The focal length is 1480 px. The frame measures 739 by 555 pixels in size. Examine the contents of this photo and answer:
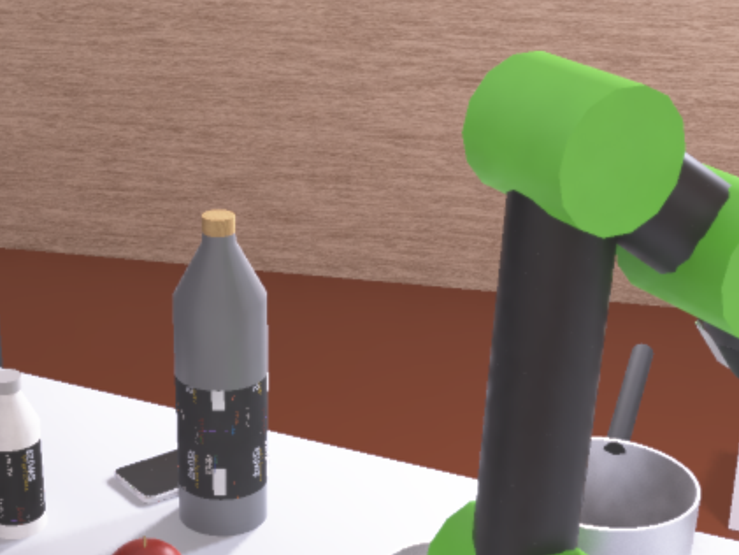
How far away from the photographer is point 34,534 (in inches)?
55.14

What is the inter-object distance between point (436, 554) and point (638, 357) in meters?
0.510

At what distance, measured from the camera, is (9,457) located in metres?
1.360

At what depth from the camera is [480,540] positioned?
1.052 m

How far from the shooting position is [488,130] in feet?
3.163

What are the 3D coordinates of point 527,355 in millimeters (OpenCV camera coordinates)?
(103, 52, 986)

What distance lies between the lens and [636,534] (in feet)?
4.158

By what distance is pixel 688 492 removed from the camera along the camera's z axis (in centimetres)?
136.0

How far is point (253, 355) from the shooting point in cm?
135.8

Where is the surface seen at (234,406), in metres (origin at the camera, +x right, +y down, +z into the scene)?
(-0.125, 0.119, 1.363)

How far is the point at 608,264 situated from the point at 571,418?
10.8cm

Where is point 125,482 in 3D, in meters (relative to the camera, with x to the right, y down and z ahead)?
(-0.248, 0.208, 1.488)

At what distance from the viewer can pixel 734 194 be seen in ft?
3.221

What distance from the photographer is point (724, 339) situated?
1.050m
